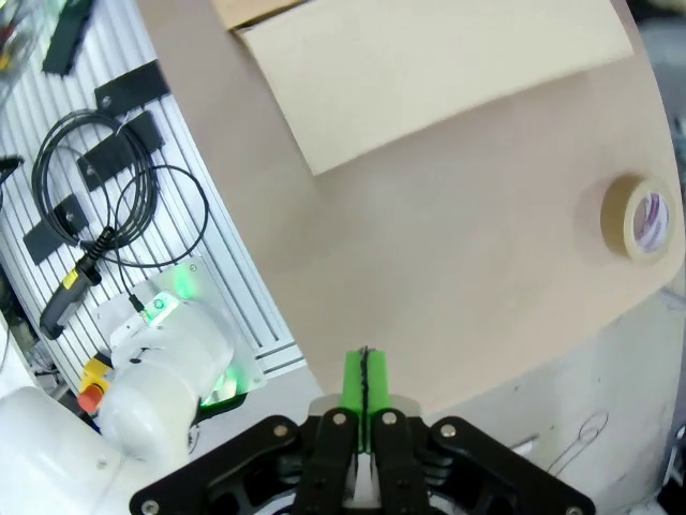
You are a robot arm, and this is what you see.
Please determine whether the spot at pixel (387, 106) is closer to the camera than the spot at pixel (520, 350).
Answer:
Yes.
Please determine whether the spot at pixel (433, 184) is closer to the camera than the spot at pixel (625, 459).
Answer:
Yes.
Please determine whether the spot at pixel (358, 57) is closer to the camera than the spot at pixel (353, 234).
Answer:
Yes.
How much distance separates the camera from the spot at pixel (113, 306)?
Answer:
0.553m.
